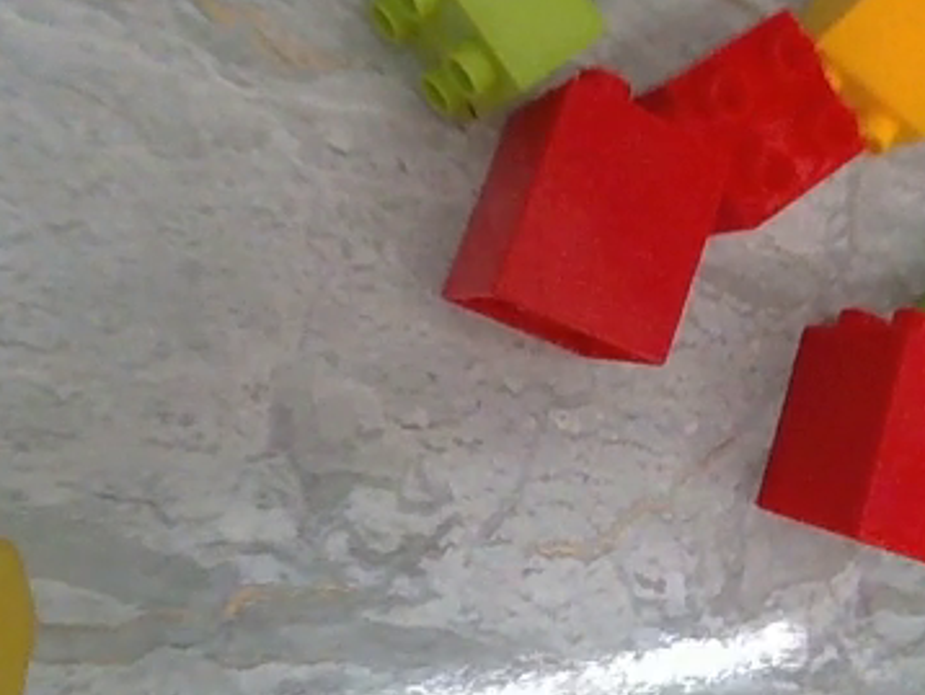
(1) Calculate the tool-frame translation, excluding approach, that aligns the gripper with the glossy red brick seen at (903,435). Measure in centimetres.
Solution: 7.2 centimetres to the right, 3.9 centimetres down
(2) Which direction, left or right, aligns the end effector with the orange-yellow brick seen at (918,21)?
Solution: Right
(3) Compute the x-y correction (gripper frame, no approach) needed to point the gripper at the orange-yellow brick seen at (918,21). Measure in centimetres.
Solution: 8.1 centimetres to the right, 2.2 centimetres up
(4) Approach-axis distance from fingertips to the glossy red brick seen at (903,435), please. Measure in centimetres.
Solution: 7.4 centimetres
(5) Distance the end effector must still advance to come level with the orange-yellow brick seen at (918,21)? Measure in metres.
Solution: 0.120 metres
